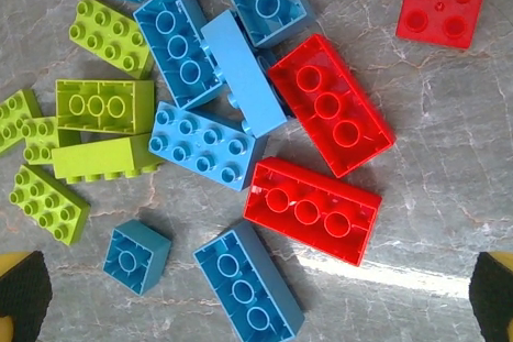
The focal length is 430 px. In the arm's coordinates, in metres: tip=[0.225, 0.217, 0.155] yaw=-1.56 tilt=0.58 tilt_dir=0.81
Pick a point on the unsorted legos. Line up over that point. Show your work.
Unsorted legos: pixel (221, 80)
Where the gripper would land: (375, 163)
Offset right in the image: about -0.074 m
Offset up in the image: about 0.043 m
Image right, in the arm's axes = (cos(yaw), sin(yaw)) = (cos(-1.56), sin(-1.56)) = (0.011, -1.000)
Image up, in the arm's axes = (-sin(yaw), cos(yaw)) = (1.000, 0.011)
Move = offset right * image right + offset up * image up = -0.074 * (0.011, -1.000) + 0.043 * (1.000, 0.011) = (0.042, 0.074) m
New position = tip + move = (0.225, 0.217) + (0.042, 0.074) = (0.267, 0.291) m
Distance to move = sqrt(0.042^2 + 0.074^2) = 0.085 m
Already lined up (within 0.02 m)? 0.085 >= 0.02, so no
